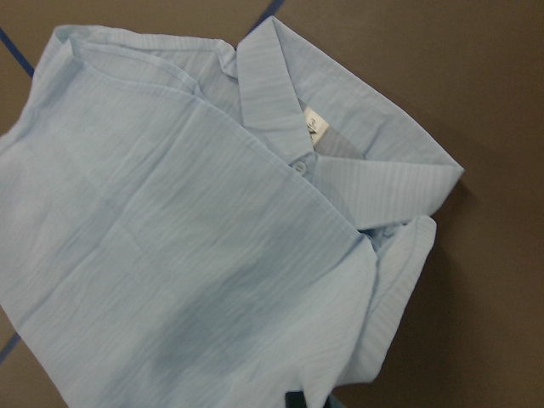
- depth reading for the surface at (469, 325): 11 inches
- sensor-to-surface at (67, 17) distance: 17 inches
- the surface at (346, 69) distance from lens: 12 inches
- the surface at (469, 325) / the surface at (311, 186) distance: 6 inches
